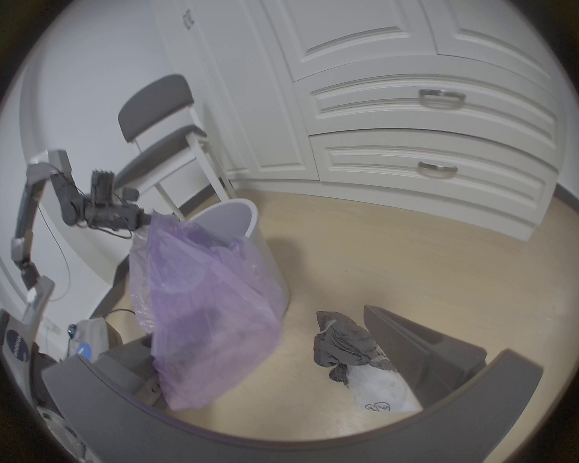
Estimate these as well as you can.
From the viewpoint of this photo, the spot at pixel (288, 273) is 0.430 m away.
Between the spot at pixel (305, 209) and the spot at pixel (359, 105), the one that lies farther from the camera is the spot at pixel (305, 209).
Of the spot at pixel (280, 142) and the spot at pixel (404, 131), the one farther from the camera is the spot at pixel (280, 142).
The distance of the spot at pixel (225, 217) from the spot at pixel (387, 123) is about 0.465 m.
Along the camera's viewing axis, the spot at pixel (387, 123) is 0.312 m out.
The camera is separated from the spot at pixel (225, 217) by 0.334 m.
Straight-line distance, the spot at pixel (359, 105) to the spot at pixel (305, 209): 0.414 m.
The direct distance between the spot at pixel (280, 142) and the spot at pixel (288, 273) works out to 0.504 m.
